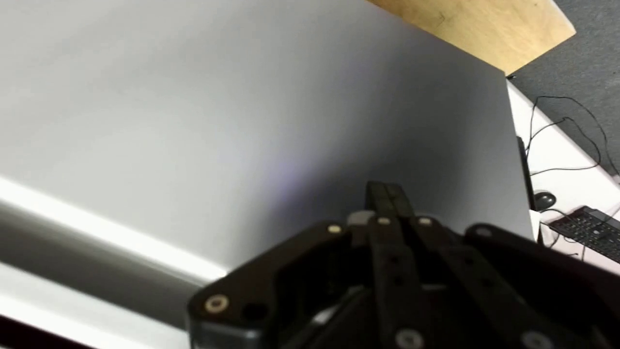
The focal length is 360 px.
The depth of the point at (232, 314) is 8 cm.
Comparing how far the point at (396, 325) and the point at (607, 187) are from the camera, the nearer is the point at (396, 325).
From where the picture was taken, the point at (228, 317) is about 8 cm away.
